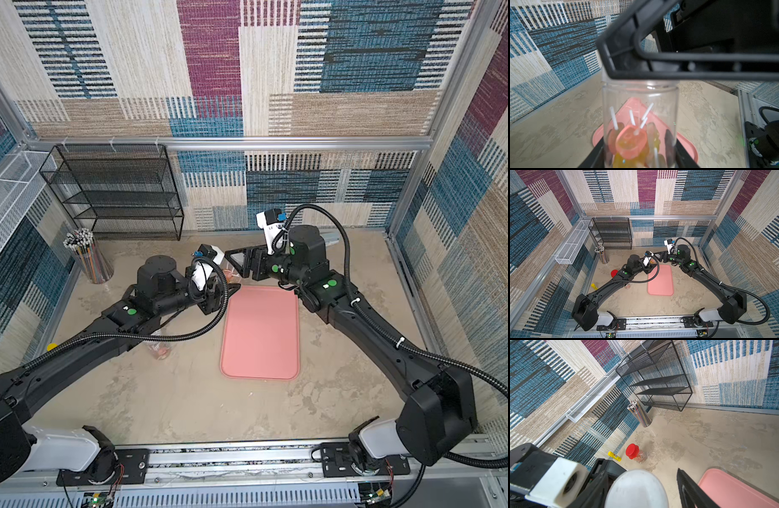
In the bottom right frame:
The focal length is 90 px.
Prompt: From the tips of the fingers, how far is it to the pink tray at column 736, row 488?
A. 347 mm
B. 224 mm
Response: A. 347 mm

